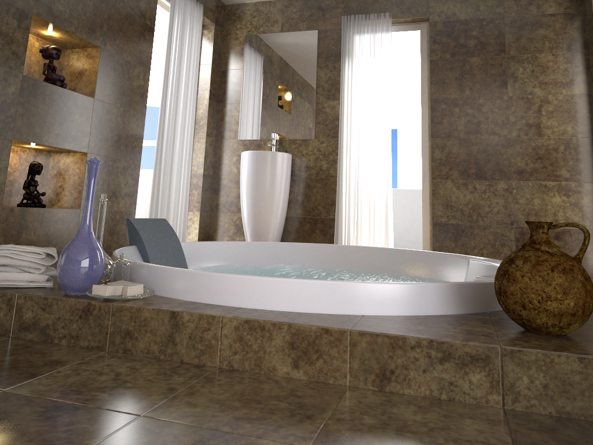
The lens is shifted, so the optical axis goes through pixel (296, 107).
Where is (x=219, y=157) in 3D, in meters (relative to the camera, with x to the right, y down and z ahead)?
(-0.75, 0.49, 4.91)

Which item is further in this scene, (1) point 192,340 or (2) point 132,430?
(1) point 192,340

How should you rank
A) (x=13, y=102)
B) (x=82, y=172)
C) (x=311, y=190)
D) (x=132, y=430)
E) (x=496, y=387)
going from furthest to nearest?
1. (x=311, y=190)
2. (x=82, y=172)
3. (x=13, y=102)
4. (x=496, y=387)
5. (x=132, y=430)

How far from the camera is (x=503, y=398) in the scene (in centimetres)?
107

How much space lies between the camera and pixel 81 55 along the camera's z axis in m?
3.40

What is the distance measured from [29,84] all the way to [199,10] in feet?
6.86

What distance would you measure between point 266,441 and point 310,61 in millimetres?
4101

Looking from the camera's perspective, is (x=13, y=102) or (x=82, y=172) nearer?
(x=13, y=102)

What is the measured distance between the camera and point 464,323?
1.32 meters

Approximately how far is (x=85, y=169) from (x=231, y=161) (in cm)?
181

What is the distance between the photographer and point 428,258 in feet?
9.08

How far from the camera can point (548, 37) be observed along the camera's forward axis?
13.9 feet

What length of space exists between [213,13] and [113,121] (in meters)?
1.88

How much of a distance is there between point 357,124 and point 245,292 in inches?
127

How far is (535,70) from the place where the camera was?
4.22m

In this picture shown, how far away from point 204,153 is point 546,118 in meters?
3.02

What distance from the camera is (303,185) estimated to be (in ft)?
15.1

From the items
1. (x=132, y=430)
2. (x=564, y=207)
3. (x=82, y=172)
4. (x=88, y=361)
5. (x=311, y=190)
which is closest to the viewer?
(x=132, y=430)

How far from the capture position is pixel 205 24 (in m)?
5.01

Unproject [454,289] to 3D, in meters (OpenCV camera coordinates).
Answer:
(0.46, 0.53, 1.45)

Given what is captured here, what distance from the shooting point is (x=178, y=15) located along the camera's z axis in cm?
425

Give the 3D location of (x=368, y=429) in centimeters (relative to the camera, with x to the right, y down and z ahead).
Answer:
(13, 60, 93)
